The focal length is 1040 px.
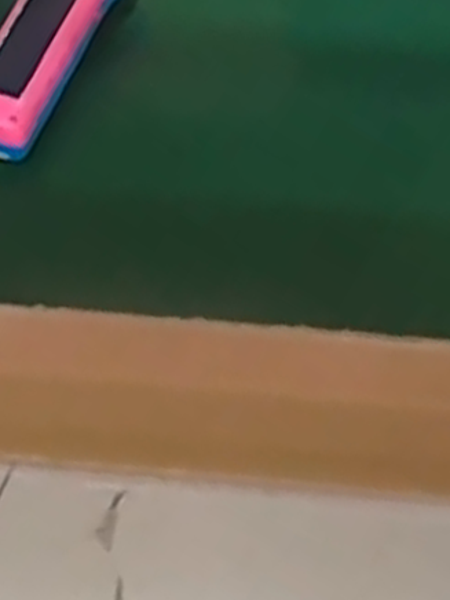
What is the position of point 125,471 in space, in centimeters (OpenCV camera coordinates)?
(-4.2, 7.3, 43.9)

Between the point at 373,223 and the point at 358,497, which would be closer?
the point at 358,497

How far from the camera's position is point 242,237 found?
0.595 meters

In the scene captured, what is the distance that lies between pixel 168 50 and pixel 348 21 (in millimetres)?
107

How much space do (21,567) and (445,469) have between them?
0.583ft

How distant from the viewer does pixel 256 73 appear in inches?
24.11

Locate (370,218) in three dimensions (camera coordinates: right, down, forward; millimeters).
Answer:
(80, -45, 580)

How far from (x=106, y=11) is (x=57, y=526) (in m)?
0.321

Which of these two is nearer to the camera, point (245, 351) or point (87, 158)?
point (245, 351)

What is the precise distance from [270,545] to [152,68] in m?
0.309

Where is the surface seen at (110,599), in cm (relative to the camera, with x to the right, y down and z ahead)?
(-4.6, 12.0, 40.9)

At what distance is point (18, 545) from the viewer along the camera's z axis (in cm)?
42.1

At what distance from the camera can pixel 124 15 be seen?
2.026 feet

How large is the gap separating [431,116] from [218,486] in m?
0.263

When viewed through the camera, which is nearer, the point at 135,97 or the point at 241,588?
the point at 241,588

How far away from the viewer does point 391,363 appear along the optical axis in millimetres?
425

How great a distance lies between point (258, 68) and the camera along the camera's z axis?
0.613m

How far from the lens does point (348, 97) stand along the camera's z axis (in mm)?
600

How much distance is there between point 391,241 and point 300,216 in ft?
0.175

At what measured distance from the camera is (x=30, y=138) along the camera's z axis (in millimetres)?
545

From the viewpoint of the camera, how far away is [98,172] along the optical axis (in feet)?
1.969
